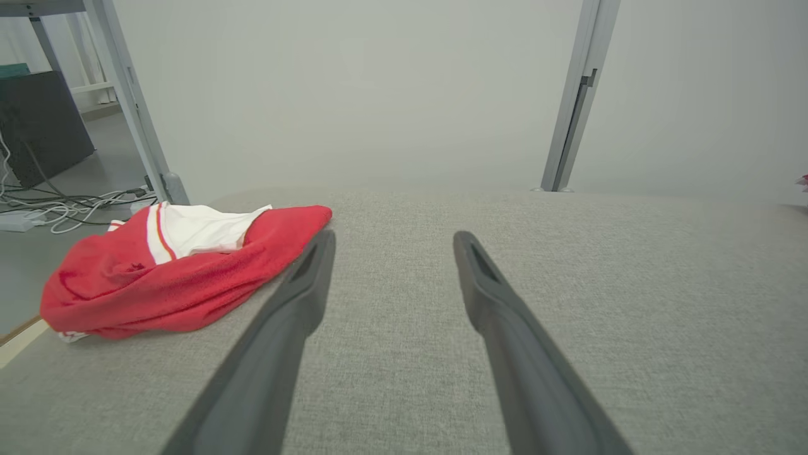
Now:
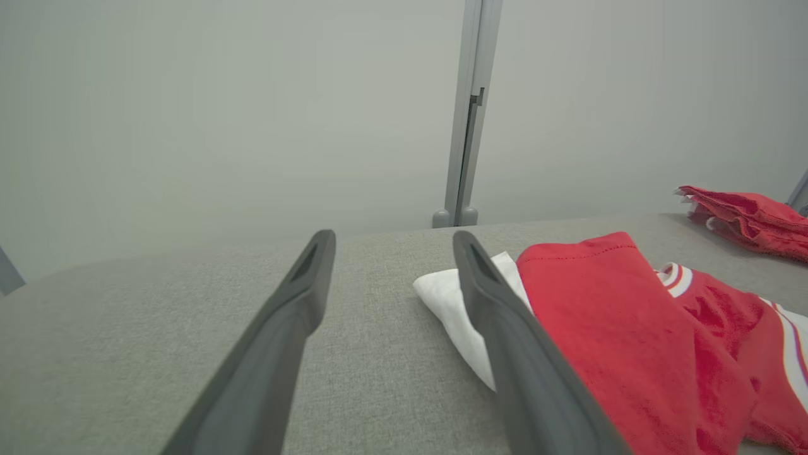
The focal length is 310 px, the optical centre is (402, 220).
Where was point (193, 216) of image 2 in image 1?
[324, 170]
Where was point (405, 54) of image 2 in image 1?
[523, 34]
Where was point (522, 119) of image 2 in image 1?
[634, 101]
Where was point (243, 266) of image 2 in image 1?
[385, 194]
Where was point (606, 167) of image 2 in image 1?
[725, 158]
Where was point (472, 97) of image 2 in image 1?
[583, 78]
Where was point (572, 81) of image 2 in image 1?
[694, 64]
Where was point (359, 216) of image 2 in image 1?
[459, 184]
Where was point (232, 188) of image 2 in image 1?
[358, 149]
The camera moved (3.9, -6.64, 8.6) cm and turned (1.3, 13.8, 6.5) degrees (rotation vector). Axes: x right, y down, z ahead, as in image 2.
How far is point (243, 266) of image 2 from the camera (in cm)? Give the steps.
In image 1: (385, 194)
Lens distortion: small
Corrected for the turn = (385, 194) rotated by (-1.3, -13.8, -6.5) degrees = (305, 207)
Disparity in x = 305 - 243 = 62 px
Pixels from centre = 305 - 402 = -97 px
Depth = (focal length · move right - pixels from centre · move ahead) / disparity = (310 · 3.9 - (-97) · 8.6) / 62 = (1209 - (-834.2)) / 62 = 2043.2 / 62 = 33.0 cm
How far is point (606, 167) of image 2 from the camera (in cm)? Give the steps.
In image 1: (725, 158)
Lens distortion: too large to triangulate
Depth ≈ 72.0 cm
